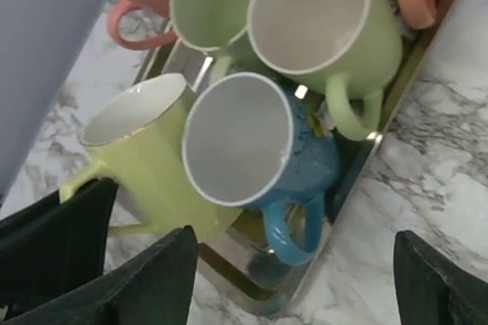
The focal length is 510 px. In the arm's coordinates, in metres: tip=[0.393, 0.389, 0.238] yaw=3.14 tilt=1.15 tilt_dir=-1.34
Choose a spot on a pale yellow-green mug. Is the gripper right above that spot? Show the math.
Pale yellow-green mug: pixel (131, 139)
Spot straight below the gripper: (457, 266)
Error right in the picture ≈ -0.163 m
Error up in the picture ≈ 0.078 m
Picture right, in the arm's axes = (cos(yaw), sin(yaw)) = (cos(3.14), sin(3.14)) = (-1.000, 0.002)
Picture up, in the arm's axes = (-sin(yaw), cos(yaw)) = (-0.002, -1.000)
Move = error right * picture right + error up * picture up = -0.163 * (-1.000, 0.002) + 0.078 * (-0.002, -1.000) = (0.163, -0.078) m
Target = tip + move = (0.393, 0.389) + (0.163, -0.078) = (0.556, 0.311) m
Distance to move = sqrt(0.163^2 + (-0.078)^2) = 0.181 m
Lined up (within 0.02 m)? 0.181 >= 0.02, so no
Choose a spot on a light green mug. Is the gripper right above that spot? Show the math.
Light green mug: pixel (324, 27)
Spot straight below the gripper: (457, 266)
Error right in the picture ≈ -0.058 m
Error up in the picture ≈ 0.153 m
Picture right, in the arm's axes = (cos(yaw), sin(yaw)) = (cos(3.14), sin(3.14)) = (-1.000, 0.002)
Picture up, in the arm's axes = (-sin(yaw), cos(yaw)) = (-0.002, -1.000)
Move = error right * picture right + error up * picture up = -0.058 * (-1.000, 0.002) + 0.153 * (-0.002, -1.000) = (0.058, -0.153) m
Target = tip + move = (0.393, 0.389) + (0.058, -0.153) = (0.451, 0.236) m
Distance to move = sqrt(0.058^2 + (-0.153)^2) = 0.164 m
Lined up (within 0.02 m)? 0.164 >= 0.02, so no
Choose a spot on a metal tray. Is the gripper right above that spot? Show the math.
Metal tray: pixel (237, 262)
Spot straight below the gripper: (457, 266)
Error right in the picture ≈ -0.178 m
Error up in the picture ≈ 0.010 m
Picture right, in the arm's axes = (cos(yaw), sin(yaw)) = (cos(3.14), sin(3.14)) = (-1.000, 0.002)
Picture up, in the arm's axes = (-sin(yaw), cos(yaw)) = (-0.002, -1.000)
Move = error right * picture right + error up * picture up = -0.178 * (-1.000, 0.002) + 0.010 * (-0.002, -1.000) = (0.178, -0.010) m
Target = tip + move = (0.393, 0.389) + (0.178, -0.010) = (0.571, 0.379) m
Distance to move = sqrt(0.178^2 + (-0.010)^2) = 0.178 m
Lined up (within 0.02 m)? 0.178 >= 0.02, so no
